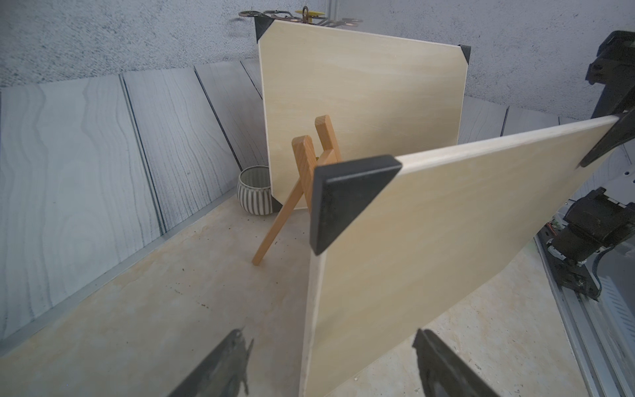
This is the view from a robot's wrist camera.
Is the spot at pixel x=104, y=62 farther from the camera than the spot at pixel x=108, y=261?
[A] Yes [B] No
B
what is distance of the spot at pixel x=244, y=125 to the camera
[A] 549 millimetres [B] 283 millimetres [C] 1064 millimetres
A
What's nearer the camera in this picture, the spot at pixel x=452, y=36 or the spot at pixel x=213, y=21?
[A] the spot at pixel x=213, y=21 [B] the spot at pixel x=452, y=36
A
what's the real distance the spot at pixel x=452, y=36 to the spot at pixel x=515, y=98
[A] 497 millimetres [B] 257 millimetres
B
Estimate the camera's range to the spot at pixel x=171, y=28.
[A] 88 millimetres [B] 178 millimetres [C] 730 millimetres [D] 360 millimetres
D
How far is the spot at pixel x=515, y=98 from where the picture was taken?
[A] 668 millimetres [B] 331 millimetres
A
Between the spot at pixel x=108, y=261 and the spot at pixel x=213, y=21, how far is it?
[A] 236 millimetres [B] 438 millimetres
B
